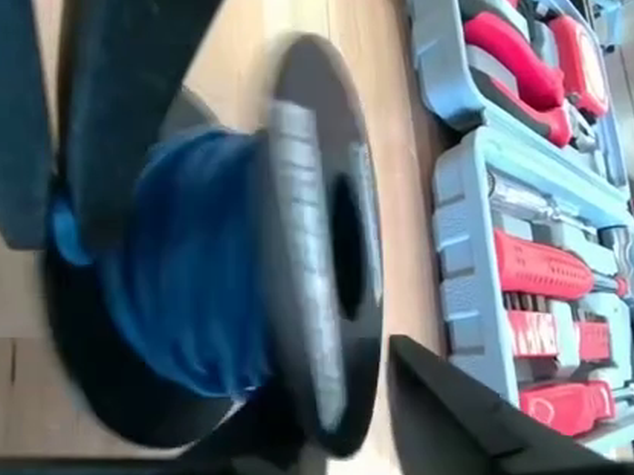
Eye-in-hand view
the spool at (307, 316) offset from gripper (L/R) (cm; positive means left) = 1
